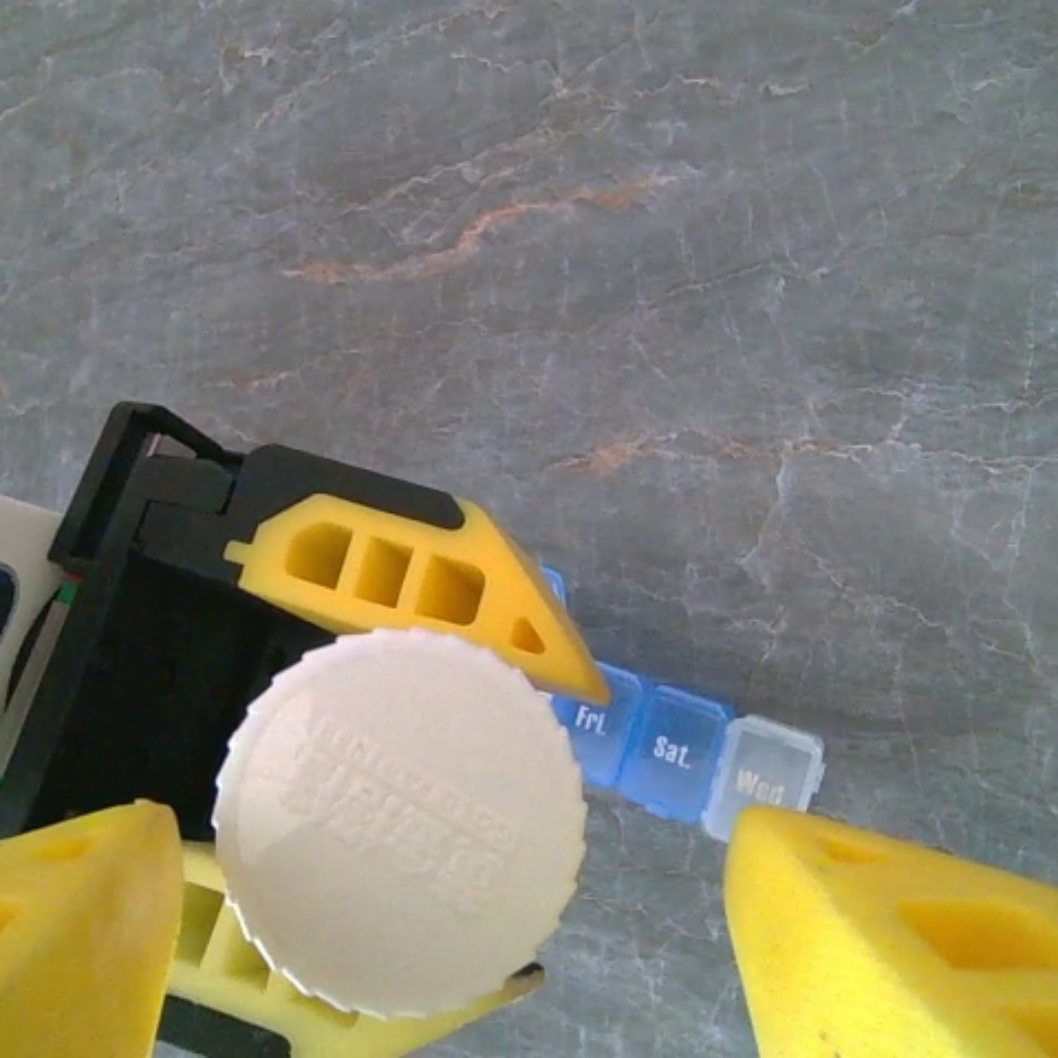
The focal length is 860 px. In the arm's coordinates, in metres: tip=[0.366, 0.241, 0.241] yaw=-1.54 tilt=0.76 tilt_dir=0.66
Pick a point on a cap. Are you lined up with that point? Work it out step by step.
Cap: at (402, 810)
Spot straight below the gripper: (455, 845)
Gap right in the image: about -0.003 m
Gap up in the image: about 0.005 m
Image right, in the arm's axes = (cos(yaw), sin(yaw)) = (cos(-1.54), sin(-1.54)) = (0.031, -1.000)
Image up, in the arm's axes = (-sin(yaw), cos(yaw)) = (1.000, 0.031)
Move = gap right * image right + gap up * image up = -0.003 * (0.031, -1.000) + 0.005 * (1.000, 0.031) = (0.005, 0.003) m
Target = tip + move = (0.366, 0.241) + (0.005, 0.003) = (0.371, 0.244) m
Distance to move = sqrt(0.005^2 + 0.003^2) = 0.006 m
Lined up (within 0.02 m)? 0.006 < 0.02, so yes
